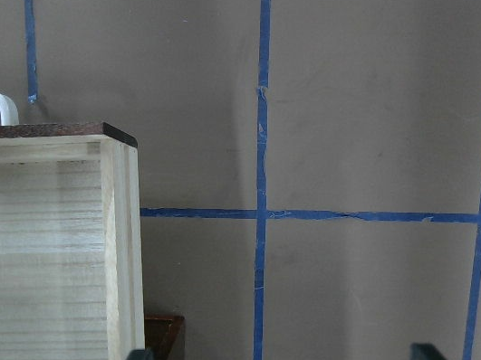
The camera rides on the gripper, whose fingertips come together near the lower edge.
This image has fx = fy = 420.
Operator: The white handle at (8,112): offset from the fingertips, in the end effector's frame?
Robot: 196 mm left, 113 mm up and 173 mm forward.
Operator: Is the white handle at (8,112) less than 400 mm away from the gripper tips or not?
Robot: Yep.
